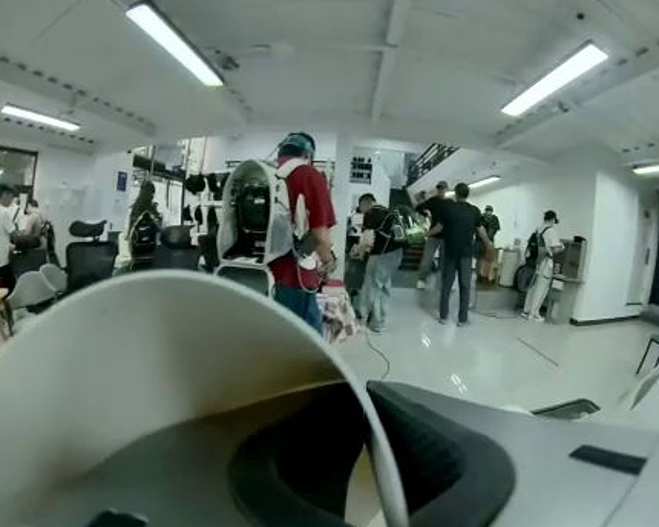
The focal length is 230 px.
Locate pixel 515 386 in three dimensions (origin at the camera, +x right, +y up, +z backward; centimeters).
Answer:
(150.6, -103.2, -140.6)

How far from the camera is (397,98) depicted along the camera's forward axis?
8.707 feet

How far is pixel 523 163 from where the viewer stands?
3524 millimetres

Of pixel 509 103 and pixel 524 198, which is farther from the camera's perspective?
pixel 524 198

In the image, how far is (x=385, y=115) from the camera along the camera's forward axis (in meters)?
3.156

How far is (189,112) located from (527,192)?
20.624 feet

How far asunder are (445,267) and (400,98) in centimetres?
235.8

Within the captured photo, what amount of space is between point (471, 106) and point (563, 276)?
113.88 inches

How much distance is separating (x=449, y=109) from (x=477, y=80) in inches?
29.52

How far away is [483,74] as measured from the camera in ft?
5.736

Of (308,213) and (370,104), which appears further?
(370,104)

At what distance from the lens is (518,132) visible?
2.391m

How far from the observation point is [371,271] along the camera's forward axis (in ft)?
7.816

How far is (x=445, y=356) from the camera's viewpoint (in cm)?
201.4

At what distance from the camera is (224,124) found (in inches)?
142.15

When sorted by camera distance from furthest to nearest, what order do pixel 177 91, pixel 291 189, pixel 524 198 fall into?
pixel 524 198 > pixel 177 91 > pixel 291 189

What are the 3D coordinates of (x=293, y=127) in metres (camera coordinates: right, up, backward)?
(-0.599, 2.108, -3.342)

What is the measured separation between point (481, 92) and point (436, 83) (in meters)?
0.588

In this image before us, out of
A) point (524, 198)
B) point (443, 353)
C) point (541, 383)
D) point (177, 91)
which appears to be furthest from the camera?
point (524, 198)

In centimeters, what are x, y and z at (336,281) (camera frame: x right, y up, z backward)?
(5.4, -14.2, -185.8)

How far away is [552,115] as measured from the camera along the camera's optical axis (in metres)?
1.722

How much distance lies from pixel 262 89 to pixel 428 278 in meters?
3.745

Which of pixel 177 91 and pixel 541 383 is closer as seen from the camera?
pixel 541 383
